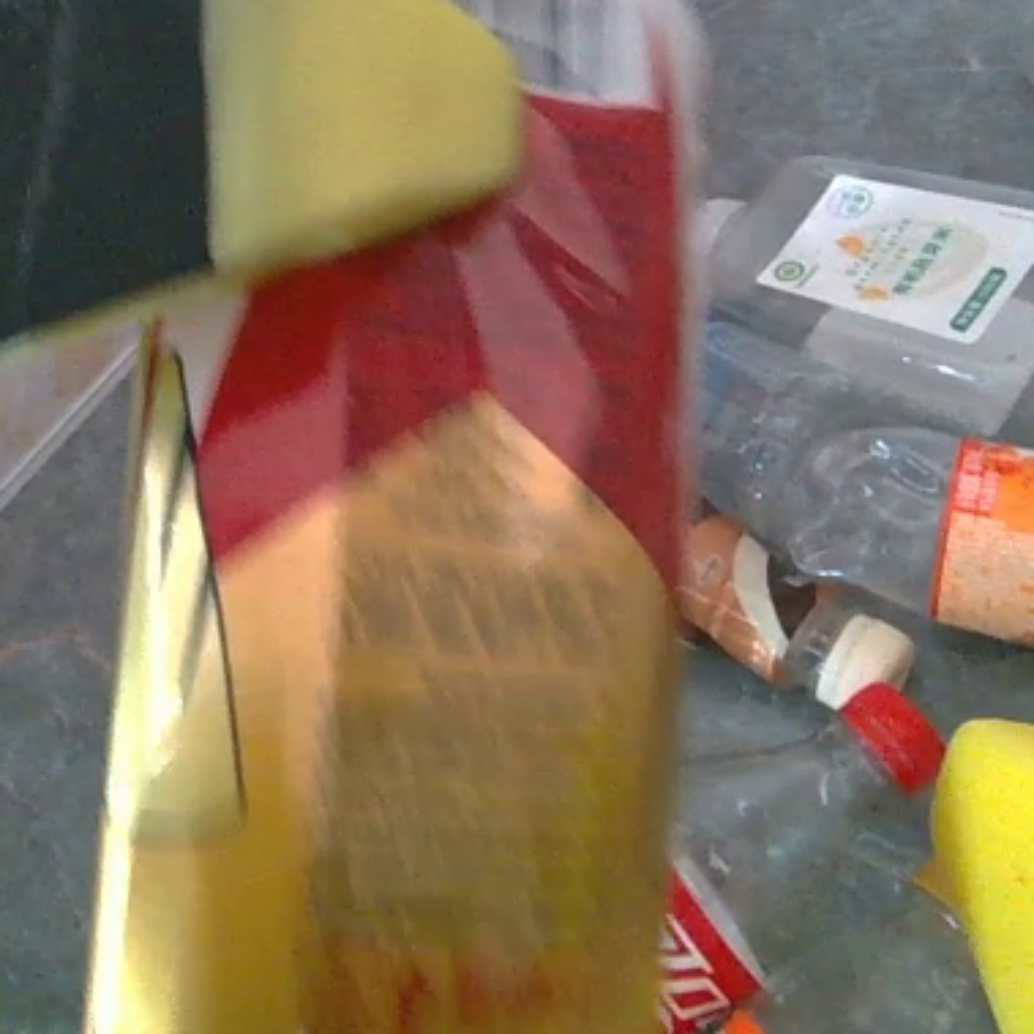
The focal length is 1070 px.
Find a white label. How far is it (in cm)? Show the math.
Pixel: (896, 255)
Endpoints: (793, 235), (1017, 280)
Apparent size = √((1017 − 793)² + (280 − 235)²) = 228 px
True size ≈ 8.2 cm
Distance = focal length × true size / apparent size = 1070 × 8.2 / 228 = 38.5 cm
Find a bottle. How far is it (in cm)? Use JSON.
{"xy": [950, 290], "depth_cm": 36.7}
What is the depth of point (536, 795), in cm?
10.9
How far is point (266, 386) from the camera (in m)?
0.113
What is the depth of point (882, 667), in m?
0.325
